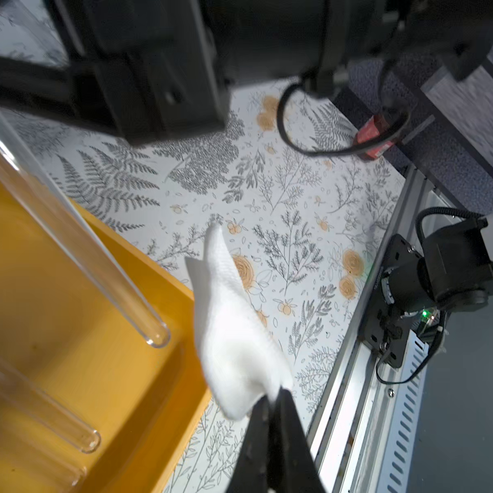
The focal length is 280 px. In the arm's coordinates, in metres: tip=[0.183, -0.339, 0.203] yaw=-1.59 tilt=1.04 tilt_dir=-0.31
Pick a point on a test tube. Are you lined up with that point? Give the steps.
Test tube: pixel (81, 434)
Going straight down, the gripper lands at: (191, 404)
Offset right in the image: about -0.067 m
Offset up in the image: about -0.018 m
Image right, in the arm's axes = (cos(yaw), sin(yaw)) = (cos(-1.59), sin(-1.59)) = (-0.019, -1.000)
Image up, in the arm's axes = (-sin(yaw), cos(yaw)) = (1.000, -0.019)
Move = offset right * image right + offset up * image up = -0.067 * (-0.019, -1.000) + (-0.018) * (1.000, -0.019) = (-0.017, 0.067) m
Target = tip + move = (0.183, -0.339) + (-0.017, 0.067) = (0.166, -0.272) m
Distance to move = sqrt((-0.017)^2 + 0.067^2) = 0.069 m
Lined up (within 0.02 m)? 0.069 >= 0.02, so no
